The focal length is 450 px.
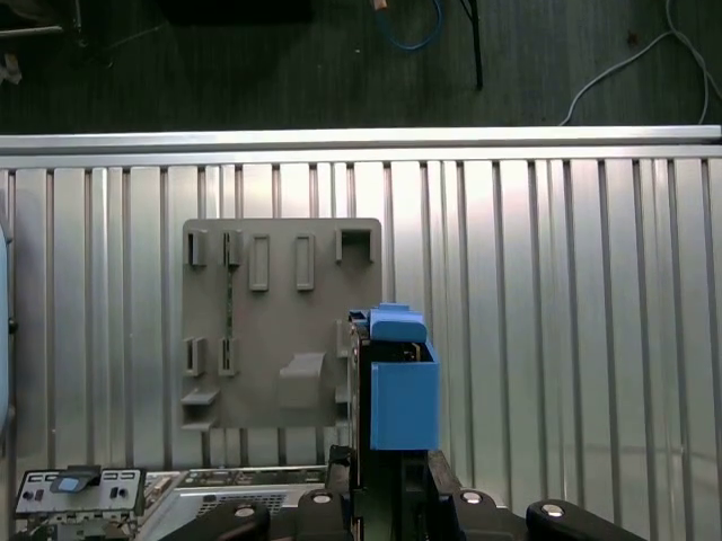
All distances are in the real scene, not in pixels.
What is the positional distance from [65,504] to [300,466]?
0.682 feet

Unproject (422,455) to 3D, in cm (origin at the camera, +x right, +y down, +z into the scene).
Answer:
(1.8, 5.3, 13.2)

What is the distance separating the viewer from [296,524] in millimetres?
101

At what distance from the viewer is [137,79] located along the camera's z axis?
127.8cm

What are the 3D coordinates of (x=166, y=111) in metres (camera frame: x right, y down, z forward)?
(-0.563, -0.477, 1.278)

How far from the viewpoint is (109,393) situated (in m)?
0.46

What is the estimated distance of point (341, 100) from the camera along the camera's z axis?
1.30 metres

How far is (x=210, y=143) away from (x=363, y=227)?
0.608 feet

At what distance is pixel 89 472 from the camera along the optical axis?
1.080 ft

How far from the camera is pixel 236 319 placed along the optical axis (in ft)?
1.50

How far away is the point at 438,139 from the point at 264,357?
0.30 metres

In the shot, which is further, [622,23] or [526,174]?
[622,23]

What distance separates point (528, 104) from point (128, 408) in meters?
1.32

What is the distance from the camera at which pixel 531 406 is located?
1.567 feet

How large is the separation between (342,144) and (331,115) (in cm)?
88.2

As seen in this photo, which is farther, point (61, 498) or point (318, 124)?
point (318, 124)

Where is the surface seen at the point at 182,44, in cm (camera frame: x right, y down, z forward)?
(-52.1, -67.4, 128.4)

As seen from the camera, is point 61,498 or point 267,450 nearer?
point 61,498

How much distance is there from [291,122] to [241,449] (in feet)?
3.41

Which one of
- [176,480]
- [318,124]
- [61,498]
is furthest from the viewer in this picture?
[318,124]

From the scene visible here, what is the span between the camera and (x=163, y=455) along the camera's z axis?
46.0 cm

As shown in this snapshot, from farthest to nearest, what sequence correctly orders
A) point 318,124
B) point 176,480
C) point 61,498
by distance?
point 318,124 > point 176,480 > point 61,498

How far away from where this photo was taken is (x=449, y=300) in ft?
1.57
